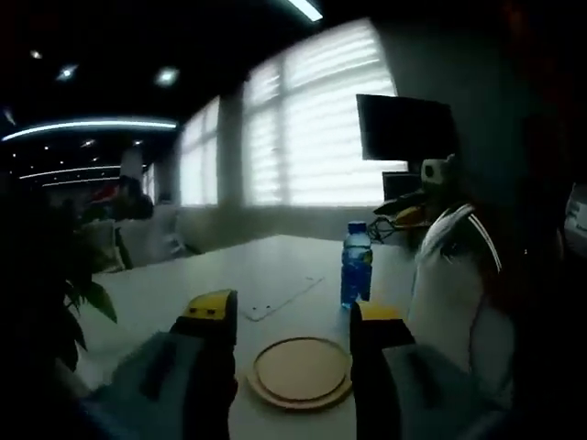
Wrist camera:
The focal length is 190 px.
> How much deeper does the spot at pixel x=340, y=186 sit in the image than the spot at pixel x=361, y=117 in m? Digits only.
0.62
> Estimate the distance between the camera and the spot at pixel x=246, y=170. Answer in m. Digits only.
2.14
> what depth is the spot at pixel x=281, y=252 at
Answer in m. Digits only.
0.97
> Distance from the spot at pixel x=361, y=117 to the spot at pixel x=340, y=186 in m? Digits only.
0.68
> does the spot at pixel x=172, y=241 sit further than 2.4 m away from the lens
True or false?
false
> Which one is closer up, the spot at pixel x=149, y=181 or the spot at pixel x=275, y=244?
spot at pixel x=275, y=244
> Judging from the image, how far is the spot at pixel x=275, y=244 from the spot at pixel x=149, y=181 in m? Digits only.
5.02
